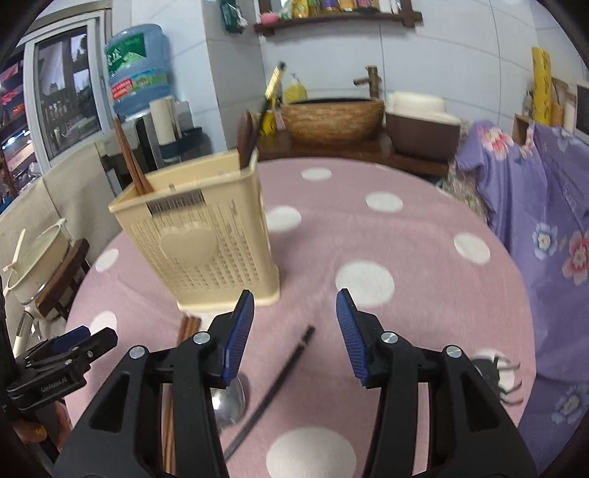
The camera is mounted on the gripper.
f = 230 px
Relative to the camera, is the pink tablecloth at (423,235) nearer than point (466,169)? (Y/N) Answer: Y
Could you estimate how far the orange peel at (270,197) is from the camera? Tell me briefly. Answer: I can't see the orange peel here.
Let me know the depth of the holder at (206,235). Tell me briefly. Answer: It's 18.0 cm away.
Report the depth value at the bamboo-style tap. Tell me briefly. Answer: The bamboo-style tap sits about 72.2 cm away.
